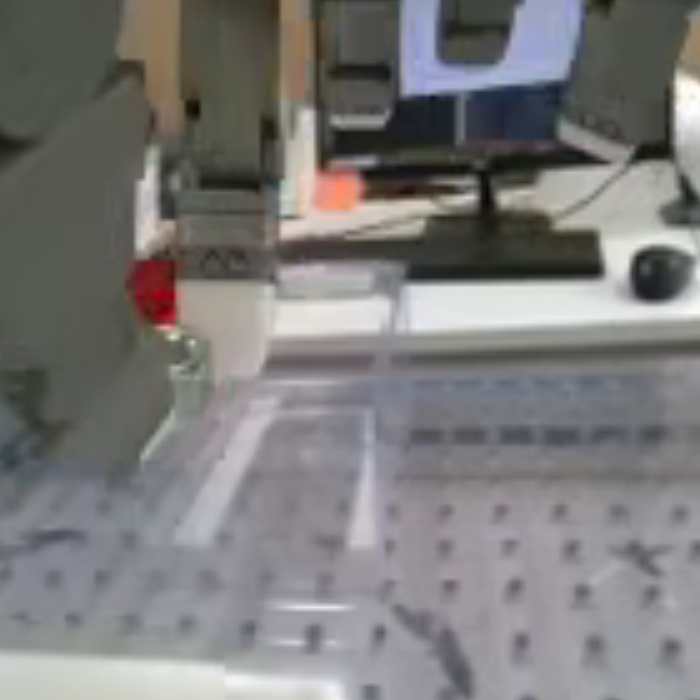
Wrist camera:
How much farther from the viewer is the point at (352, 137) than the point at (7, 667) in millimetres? 944mm
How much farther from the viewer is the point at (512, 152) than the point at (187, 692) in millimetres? 894mm
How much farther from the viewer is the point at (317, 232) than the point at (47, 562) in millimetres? 896mm
